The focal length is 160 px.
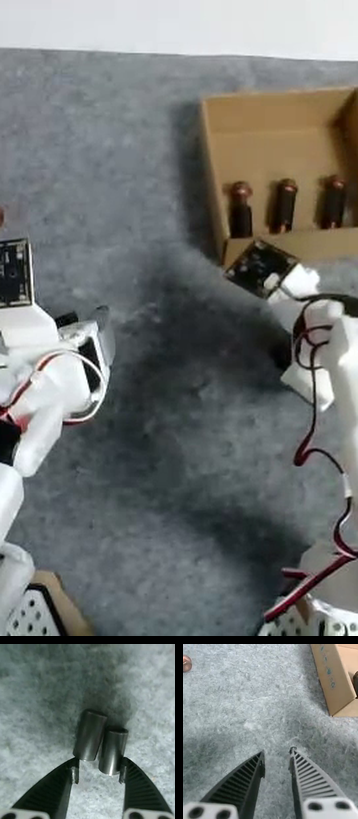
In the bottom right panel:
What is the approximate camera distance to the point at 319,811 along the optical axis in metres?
0.07

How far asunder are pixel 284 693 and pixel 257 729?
0.230ft

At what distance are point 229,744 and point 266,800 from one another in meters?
0.07

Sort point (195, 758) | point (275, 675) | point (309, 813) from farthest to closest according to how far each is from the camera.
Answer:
point (275, 675) → point (195, 758) → point (309, 813)

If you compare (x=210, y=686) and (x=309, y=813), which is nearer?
(x=309, y=813)

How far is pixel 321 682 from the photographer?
10.18 inches

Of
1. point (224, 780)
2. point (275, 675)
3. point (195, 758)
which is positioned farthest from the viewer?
point (275, 675)

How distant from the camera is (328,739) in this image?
22.4 centimetres

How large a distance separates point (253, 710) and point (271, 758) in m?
0.07

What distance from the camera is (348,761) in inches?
8.59

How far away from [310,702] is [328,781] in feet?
0.55

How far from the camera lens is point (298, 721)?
0.730ft

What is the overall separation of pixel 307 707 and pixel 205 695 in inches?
5.37

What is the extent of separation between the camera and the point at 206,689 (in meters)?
0.21

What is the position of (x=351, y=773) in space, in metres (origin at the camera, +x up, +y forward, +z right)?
(-0.055, 0.212, 0.105)

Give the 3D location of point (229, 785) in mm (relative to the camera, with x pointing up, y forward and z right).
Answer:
(-30, 93, -23)

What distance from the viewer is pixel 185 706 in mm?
192

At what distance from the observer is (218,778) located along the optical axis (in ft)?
0.56

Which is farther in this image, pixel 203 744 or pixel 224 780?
pixel 203 744

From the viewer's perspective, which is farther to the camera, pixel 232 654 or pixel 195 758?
pixel 232 654

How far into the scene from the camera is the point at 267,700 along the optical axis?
0.22 metres

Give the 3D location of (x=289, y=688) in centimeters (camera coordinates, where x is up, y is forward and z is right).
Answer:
(6.3, 24.1, 2.9)

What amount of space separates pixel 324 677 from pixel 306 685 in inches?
1.15
